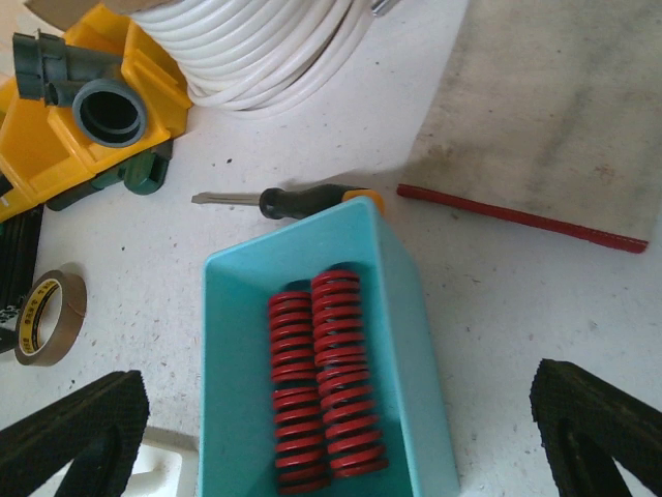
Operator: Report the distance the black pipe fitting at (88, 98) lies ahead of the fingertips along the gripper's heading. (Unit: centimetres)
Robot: 28.8 centimetres
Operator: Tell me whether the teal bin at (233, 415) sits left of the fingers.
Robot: yes
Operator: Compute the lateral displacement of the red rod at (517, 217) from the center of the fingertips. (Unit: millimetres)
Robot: right by 95 millimetres
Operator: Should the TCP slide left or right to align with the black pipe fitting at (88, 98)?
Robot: left
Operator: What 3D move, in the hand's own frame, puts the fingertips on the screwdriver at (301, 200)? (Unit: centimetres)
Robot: left by 2.2 centimetres / down by 2.2 centimetres / forward by 18.6 centimetres
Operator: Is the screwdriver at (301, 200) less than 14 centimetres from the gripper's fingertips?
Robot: no
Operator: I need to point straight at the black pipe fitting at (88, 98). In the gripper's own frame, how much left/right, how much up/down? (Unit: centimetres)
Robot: left by 21.2 centimetres / up by 3.2 centimetres
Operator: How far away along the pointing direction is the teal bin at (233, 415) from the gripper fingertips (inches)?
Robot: 3.0 inches
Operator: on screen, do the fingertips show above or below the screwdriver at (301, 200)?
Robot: below
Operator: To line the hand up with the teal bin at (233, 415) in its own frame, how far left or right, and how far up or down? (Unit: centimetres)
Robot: left by 5.2 centimetres / down by 10.0 centimetres
